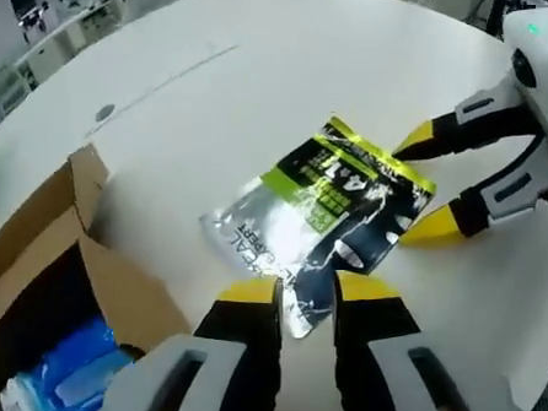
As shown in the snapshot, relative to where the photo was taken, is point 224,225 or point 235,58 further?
point 235,58

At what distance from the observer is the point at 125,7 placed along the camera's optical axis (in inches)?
45.64

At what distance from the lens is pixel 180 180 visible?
9.17 inches

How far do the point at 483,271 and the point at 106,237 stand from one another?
0.32 metres

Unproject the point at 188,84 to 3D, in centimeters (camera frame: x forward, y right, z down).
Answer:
(32.0, -12.3, -16.3)

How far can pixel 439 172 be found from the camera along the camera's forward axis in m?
0.20

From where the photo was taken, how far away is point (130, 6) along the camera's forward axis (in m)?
1.15

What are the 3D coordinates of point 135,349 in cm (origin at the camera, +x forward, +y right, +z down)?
(8.6, -5.9, 6.3)

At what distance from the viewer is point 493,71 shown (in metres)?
0.26

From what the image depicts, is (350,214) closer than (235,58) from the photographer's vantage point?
Yes

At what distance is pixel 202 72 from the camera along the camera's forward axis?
1.081ft

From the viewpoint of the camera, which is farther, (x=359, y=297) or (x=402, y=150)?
(x=402, y=150)

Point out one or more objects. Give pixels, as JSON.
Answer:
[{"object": "open shoe box", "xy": [44, 282]}]

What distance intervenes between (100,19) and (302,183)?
239.43 inches

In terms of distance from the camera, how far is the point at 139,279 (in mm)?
143

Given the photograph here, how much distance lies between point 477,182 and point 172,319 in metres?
0.27

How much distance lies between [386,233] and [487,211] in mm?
78

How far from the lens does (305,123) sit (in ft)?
0.81
